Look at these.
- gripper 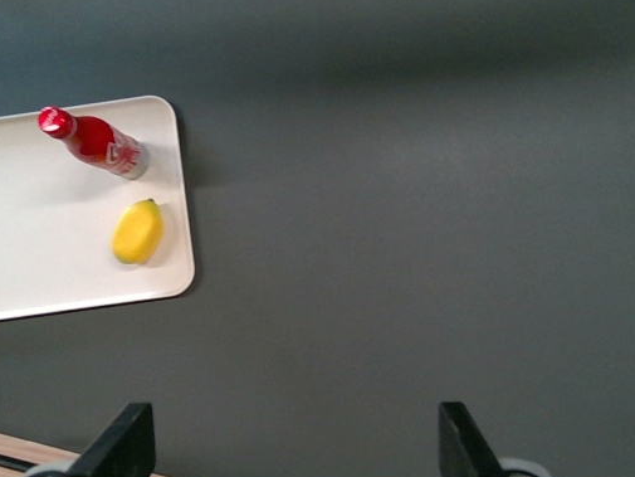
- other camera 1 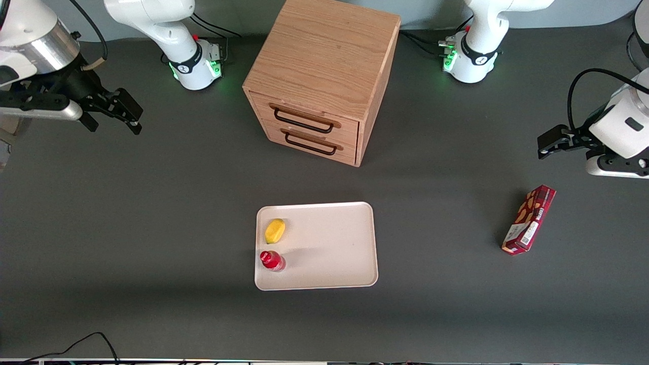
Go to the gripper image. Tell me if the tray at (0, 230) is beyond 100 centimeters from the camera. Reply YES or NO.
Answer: NO
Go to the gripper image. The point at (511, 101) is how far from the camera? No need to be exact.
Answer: 65 centimeters
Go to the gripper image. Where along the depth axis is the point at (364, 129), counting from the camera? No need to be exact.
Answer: 65 centimeters
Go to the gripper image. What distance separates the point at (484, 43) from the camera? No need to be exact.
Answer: 66 centimeters
